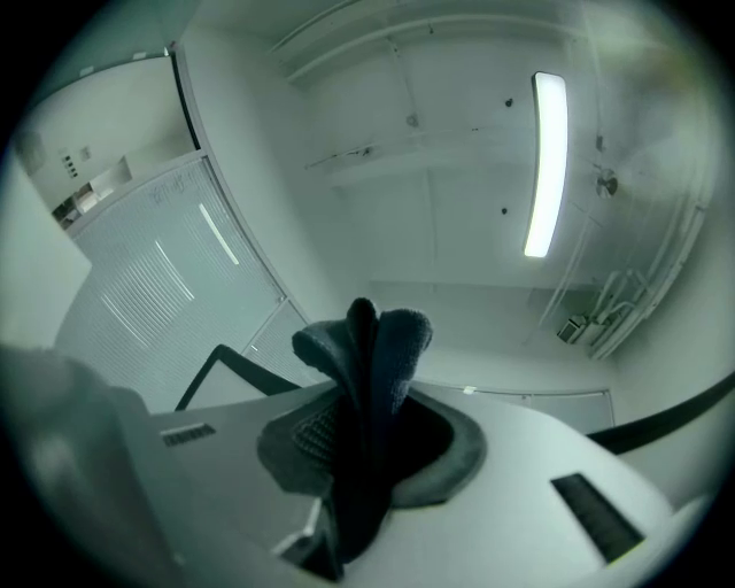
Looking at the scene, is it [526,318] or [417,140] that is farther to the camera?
[526,318]

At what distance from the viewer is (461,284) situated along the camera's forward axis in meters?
2.387

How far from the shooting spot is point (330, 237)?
194.5 cm

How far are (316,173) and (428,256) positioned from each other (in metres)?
1.713

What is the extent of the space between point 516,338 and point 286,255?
2761 millimetres

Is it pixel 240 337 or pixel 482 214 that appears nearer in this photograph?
pixel 240 337

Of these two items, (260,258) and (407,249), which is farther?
(407,249)

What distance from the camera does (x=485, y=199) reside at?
1.507 meters

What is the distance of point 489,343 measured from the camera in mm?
1878

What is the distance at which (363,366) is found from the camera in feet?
0.277

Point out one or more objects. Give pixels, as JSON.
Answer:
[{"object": "dark cloth", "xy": [370, 338]}]

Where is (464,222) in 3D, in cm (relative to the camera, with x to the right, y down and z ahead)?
(105.3, -82.9, 177.5)

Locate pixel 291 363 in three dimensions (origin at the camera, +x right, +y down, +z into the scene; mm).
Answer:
(-805, 684, 1554)

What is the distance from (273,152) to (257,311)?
4.500 feet

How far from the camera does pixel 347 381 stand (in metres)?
0.078

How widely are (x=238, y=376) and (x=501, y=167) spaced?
2190 millimetres

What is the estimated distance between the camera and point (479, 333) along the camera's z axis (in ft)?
6.544

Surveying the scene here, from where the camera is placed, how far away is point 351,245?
93.50 inches
